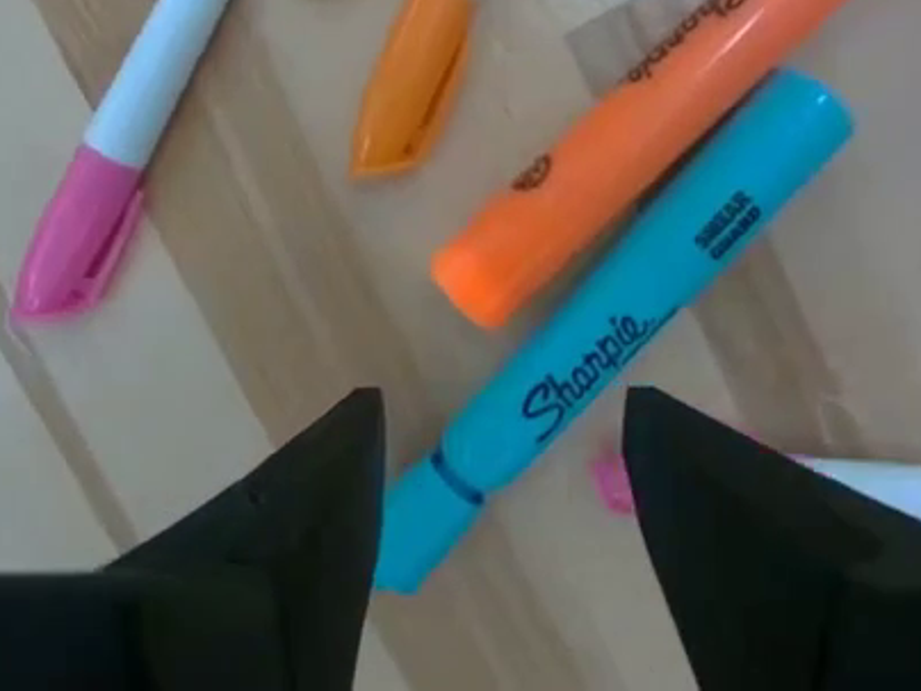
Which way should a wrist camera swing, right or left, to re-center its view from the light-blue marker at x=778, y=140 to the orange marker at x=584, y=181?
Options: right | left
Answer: left
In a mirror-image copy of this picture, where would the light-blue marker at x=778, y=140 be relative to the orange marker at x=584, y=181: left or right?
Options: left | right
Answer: left
